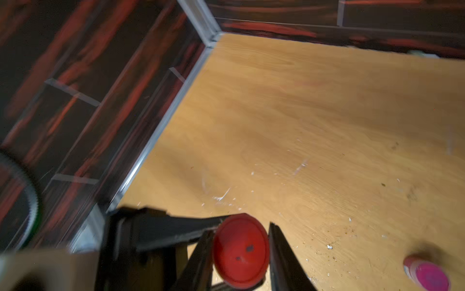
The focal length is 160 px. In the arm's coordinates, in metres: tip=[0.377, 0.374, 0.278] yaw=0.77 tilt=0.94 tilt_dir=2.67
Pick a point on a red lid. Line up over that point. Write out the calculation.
Red lid: at (239, 254)
Going straight down, the gripper lands at: (236, 236)
Gap right in the image ≈ 0.004 m
Gap up in the image ≈ -0.007 m
Image right, in the arm's axes = (cos(yaw), sin(yaw)) = (cos(0.77), sin(0.77)) = (0.718, 0.696)
Image up, in the arm's axes = (-sin(yaw), cos(yaw)) = (-0.696, 0.718)
Move = gap right · image right + gap up · image up = 0.004 · (0.718, 0.696) + (-0.007) · (-0.696, 0.718) = (0.008, -0.002) m
New position = tip + move = (0.377, 0.374) + (0.008, -0.002) = (0.385, 0.372) m
Length of the move = √(0.008² + (-0.002)²) = 0.008 m
Already lined up (within 0.02 m)? 0.008 < 0.02, so yes
